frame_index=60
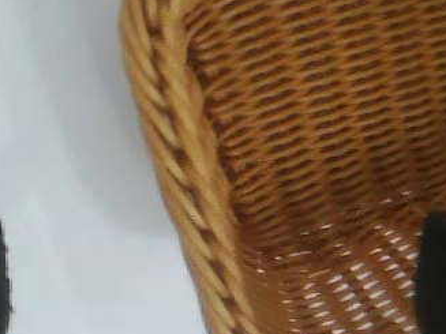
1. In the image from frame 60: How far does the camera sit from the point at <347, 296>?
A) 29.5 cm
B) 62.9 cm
A
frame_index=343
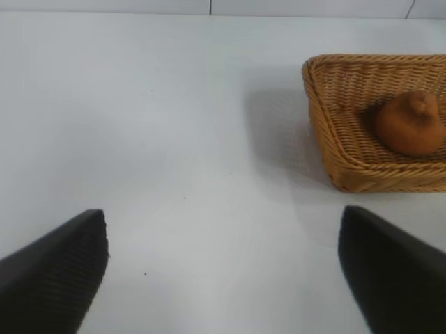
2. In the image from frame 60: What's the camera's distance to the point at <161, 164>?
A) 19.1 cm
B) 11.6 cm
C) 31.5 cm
A
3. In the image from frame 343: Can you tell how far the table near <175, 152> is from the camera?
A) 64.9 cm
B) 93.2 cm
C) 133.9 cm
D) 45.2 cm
D
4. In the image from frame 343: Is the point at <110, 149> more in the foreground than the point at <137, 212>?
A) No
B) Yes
A
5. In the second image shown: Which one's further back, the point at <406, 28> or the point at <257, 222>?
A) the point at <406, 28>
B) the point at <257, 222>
A
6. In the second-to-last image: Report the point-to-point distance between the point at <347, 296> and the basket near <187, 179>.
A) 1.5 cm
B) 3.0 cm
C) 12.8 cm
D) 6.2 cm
C
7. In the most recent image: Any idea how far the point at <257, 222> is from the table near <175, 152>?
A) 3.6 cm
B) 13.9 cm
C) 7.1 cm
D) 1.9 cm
B
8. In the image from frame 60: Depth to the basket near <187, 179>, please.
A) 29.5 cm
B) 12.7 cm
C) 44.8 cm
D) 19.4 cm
D
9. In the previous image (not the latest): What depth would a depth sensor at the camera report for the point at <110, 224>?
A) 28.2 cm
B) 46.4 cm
A
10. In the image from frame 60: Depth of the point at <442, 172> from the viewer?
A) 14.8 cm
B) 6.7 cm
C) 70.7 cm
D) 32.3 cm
D
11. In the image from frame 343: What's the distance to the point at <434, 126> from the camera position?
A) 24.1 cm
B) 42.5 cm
B
